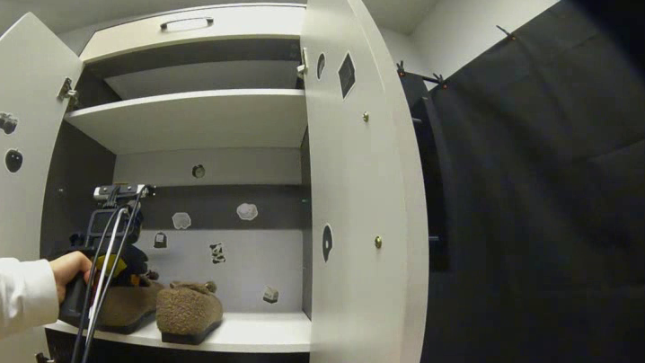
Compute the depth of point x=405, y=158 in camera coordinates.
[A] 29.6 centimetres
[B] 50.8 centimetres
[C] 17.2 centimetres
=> C
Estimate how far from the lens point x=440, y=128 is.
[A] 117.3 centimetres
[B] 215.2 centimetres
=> A
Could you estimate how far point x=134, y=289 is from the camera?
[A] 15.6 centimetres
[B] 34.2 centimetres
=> B
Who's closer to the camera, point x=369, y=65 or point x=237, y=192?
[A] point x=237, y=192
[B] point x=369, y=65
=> B
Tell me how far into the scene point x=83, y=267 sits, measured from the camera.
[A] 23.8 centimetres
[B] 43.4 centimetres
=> A
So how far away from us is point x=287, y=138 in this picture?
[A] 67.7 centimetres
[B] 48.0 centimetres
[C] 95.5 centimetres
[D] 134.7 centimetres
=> A
